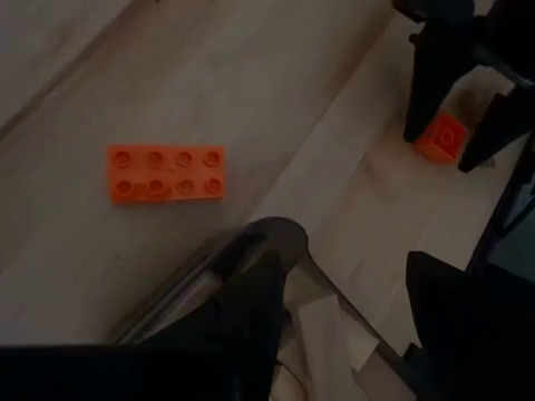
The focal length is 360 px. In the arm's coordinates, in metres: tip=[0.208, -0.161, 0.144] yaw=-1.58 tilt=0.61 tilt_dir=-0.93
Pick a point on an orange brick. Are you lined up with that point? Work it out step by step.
Orange brick: at (157, 173)
Where the gripper would land if lowered straight down: (221, 233)
Error right in the image ≈ -0.041 m
Error up in the image ≈ 0.038 m
Image right, in the arm's axes = (cos(yaw), sin(yaw)) = (cos(-1.58), sin(-1.58)) = (-0.009, -1.000)
Image up, in the arm's axes = (-sin(yaw), cos(yaw)) = (1.000, -0.009)
Move = error right · image right + error up · image up = -0.041 · (-0.009, -1.000) + 0.038 · (1.000, -0.009) = (0.038, 0.041) m
Goal = tip + move = (0.208, -0.161) + (0.038, 0.041) = (0.246, -0.120) m
Distance to move = √(0.038² + 0.041²) = 0.056 m
Lined up (within 0.02 m)? 0.056 ≥ 0.02, so no
